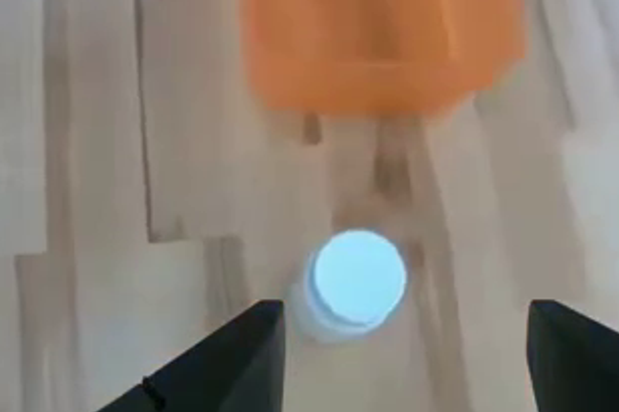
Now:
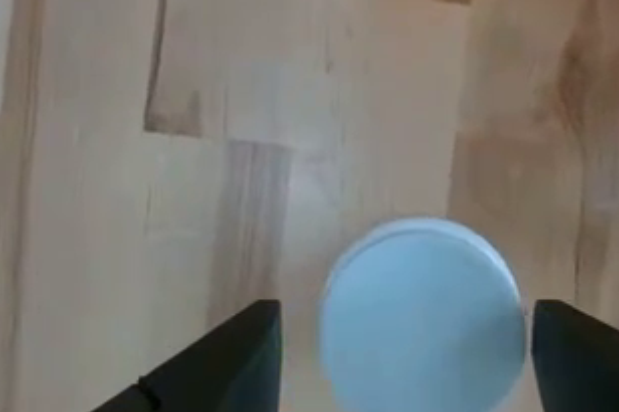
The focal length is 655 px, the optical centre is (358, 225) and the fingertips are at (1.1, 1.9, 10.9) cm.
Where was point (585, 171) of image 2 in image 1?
[401, 216]
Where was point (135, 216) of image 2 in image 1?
[152, 299]
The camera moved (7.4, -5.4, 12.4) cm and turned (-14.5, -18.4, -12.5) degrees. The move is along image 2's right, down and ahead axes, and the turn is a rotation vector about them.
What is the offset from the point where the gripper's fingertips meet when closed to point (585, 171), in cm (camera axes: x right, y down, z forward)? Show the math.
Match in image 1: (401, 216)
Lens distortion: small
Without the rotation = (401, 216) rotated by (14.5, 18.4, 12.5) degrees = (651, 74)
Parallax in y = 74 - 171 = -97 px
Pixels from centre = 74 - 225 = -151 px
Depth = (focal length × move down - pixels from centre × move ahead) / parallax = (655 × (-5.4) - (-151) × 12.4) / (-97) = (-3537 - (-1872.4)) / (-97) = -1664.6 / (-97) = 17.2 cm
Right of the camera = (x - centre x) × depth / focal length = (585 - 358) × 17.2 / 655 = 6.0 cm
Down from the camera = (y - centre y) × depth / focal length = (171 - 225) × 17.2 / 655 = -1.4 cm
From the fingertips = (right, down, depth) - fingertips = (6.0, -1.4, 17.2) - (1.1, 1.9, 10.9) = (4.9, -3.3, 6.3) cm
Would the fingertips close on that exact spot? no
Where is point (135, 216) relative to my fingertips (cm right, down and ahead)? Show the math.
Match in image 1: (152, 299)
Lens distortion: small
Without the rotation = (152, 299) rotated by (14.5, 18.4, 12.5) degrees = (375, 110)
Parallax in x = 375 - 135 = 240 px
Pixels from centre = 375 - 358 = 17 px
Depth = (focal length × move right - pixels from centre × move ahead) / parallax = (655 × 7.4 - 17 × 12.4) / 240 = (4847 - 210.8) / 240 = 4636.2 / 240 = 19.3 cm
Right of the camera = (x - centre x) × depth / focal length = (135 - 358) × 19.3 / 655 = -6.6 cm
Down from the camera = (y - centre y) × depth / focal length = (216 - 225) × 19.3 / 655 = -0.3 cm
From the fingertips = (right, down, depth) - fingertips = (-6.6, -0.3, 19.3) - (1.1, 1.9, 10.9) = (-7.7, -2.2, 8.4) cm
Would the fingertips close on that exact spot? no
